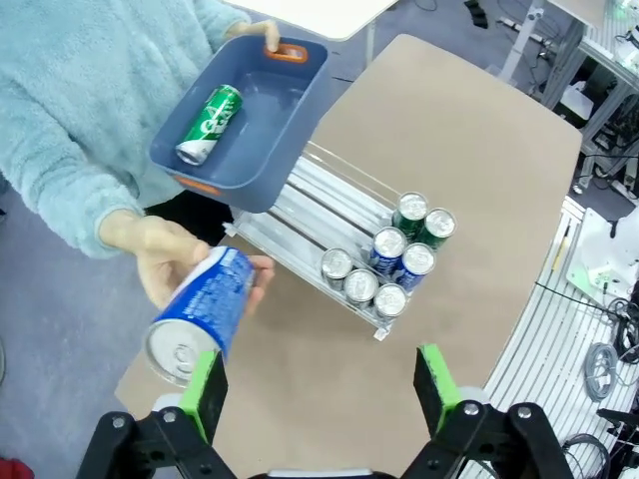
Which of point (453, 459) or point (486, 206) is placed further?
point (486, 206)

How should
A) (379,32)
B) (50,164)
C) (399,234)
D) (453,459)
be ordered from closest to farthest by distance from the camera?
(453,459)
(50,164)
(399,234)
(379,32)

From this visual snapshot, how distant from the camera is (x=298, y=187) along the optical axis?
750 millimetres

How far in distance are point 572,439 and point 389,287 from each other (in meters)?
0.678

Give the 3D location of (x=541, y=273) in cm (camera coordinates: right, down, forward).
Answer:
(56.1, 8.1, 79.3)

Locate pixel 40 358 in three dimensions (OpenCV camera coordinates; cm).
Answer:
(-156.2, 65.1, 148.9)

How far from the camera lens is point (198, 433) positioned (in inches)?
3.46

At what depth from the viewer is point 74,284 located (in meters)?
1.634

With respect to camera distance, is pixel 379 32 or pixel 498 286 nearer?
pixel 498 286

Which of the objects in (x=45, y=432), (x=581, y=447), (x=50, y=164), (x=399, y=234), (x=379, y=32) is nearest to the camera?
(x=50, y=164)

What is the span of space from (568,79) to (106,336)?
104.83 inches

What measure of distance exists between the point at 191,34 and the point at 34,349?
6.400 feet

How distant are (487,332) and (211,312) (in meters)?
0.588

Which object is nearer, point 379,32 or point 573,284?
point 573,284

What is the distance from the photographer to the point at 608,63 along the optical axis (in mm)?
1100

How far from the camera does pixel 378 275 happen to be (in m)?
0.664

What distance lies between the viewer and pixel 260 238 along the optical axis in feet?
2.359

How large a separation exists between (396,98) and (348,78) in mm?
1335

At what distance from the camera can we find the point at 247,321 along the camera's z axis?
26.42 inches

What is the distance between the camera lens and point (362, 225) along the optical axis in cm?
71.5

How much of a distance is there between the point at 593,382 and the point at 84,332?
211.9 cm

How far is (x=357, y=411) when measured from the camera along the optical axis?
1.993 ft

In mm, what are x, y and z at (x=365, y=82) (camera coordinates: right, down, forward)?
(114, -404, 845)
